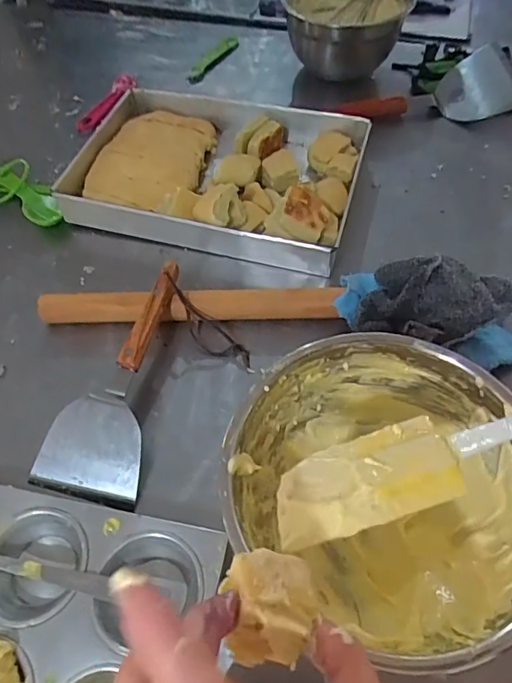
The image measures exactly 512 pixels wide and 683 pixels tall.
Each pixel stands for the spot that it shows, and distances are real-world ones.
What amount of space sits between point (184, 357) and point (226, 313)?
57mm

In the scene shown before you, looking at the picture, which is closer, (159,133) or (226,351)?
(226,351)

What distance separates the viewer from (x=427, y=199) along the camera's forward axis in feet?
1.903

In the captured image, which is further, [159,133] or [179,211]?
[159,133]

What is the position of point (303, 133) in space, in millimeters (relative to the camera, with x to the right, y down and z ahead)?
(59, -255, 623)

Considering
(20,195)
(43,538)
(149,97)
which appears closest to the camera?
(43,538)

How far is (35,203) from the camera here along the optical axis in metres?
0.579

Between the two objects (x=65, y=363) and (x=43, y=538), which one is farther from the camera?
(x=65, y=363)

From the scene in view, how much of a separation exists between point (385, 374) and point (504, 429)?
132mm

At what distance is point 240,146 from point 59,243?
235 mm

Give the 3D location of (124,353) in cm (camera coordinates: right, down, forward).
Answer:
(-11.2, 1.0, 43.1)

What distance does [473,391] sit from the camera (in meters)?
0.337

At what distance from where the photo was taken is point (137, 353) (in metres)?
0.429

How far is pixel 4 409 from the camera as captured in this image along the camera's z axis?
0.447 metres

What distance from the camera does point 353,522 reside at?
0.738ft

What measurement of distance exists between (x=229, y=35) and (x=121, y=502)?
0.754m

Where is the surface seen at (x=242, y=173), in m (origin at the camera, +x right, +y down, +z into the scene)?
(-0.016, -0.187, 0.565)

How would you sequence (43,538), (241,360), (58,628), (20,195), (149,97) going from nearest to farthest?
(58,628) → (43,538) → (241,360) → (20,195) → (149,97)

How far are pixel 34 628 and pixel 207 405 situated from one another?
0.202m

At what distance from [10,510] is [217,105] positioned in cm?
50.9

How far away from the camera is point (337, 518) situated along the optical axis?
0.745 feet

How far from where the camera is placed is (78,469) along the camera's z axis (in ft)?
1.315

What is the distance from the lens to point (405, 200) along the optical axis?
0.576 metres
